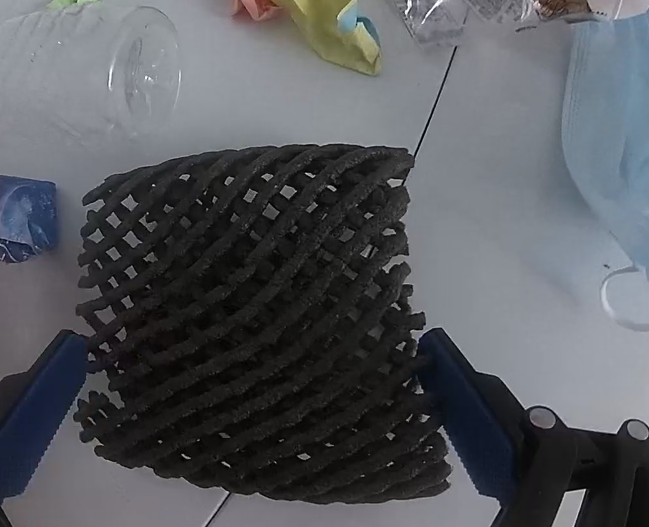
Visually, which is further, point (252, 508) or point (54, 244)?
point (54, 244)

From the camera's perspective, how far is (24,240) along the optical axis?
5.33 inches

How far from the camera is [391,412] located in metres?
0.103

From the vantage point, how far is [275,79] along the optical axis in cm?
16.4

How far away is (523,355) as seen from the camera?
13.8 cm

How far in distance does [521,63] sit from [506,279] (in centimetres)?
10.5

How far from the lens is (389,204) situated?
114 millimetres

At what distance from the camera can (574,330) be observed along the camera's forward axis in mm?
138

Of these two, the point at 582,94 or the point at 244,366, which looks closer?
the point at 244,366

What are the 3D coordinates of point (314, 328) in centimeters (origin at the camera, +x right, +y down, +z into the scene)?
(-0.3, 1.8, 10.8)

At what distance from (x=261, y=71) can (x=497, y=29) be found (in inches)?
4.38

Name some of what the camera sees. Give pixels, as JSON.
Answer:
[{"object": "black foam net sleeve", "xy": [259, 313]}]

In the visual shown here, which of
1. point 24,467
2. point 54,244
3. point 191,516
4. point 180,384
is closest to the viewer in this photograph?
point 24,467

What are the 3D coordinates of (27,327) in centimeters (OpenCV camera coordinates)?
(-13.7, 3.5, 14.9)

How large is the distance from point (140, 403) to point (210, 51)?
0.529ft

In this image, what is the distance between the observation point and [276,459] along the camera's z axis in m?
0.104

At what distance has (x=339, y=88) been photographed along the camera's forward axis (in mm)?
162

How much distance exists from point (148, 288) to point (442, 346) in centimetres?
8.7
